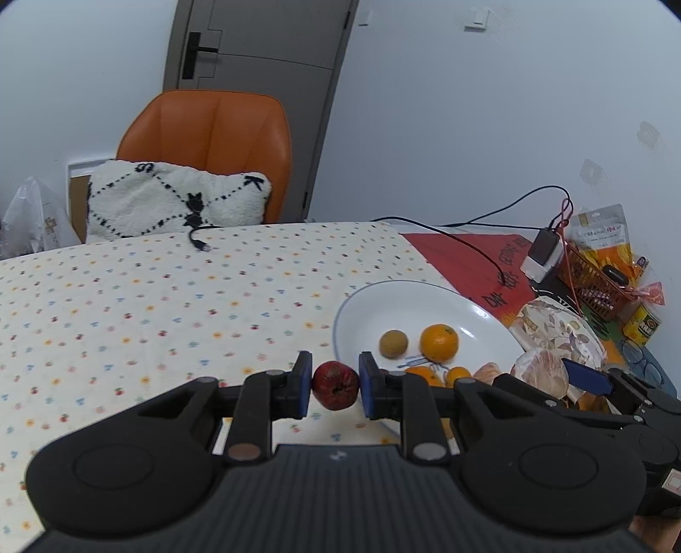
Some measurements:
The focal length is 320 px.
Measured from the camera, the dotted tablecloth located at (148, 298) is 29cm away.
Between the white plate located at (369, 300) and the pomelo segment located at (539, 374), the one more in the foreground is the pomelo segment.
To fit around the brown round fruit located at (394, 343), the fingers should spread 3cm.
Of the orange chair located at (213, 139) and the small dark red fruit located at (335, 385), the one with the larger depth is the orange chair.
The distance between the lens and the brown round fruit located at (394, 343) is 28cm.
